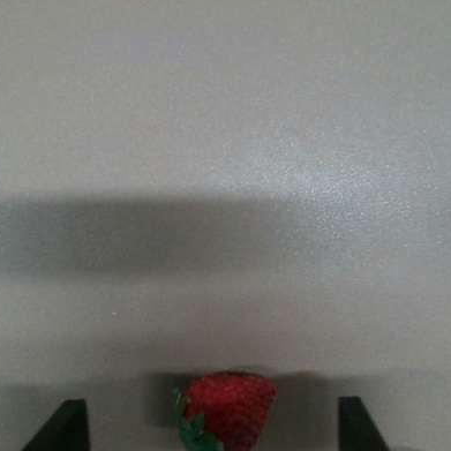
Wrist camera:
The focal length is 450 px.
Query: Need the left-right offset of the red strawberry wrt the fingertips.
Result: right by 0.003 m
Query: Estimate depth: the red strawberry.
Result: 0.152 m
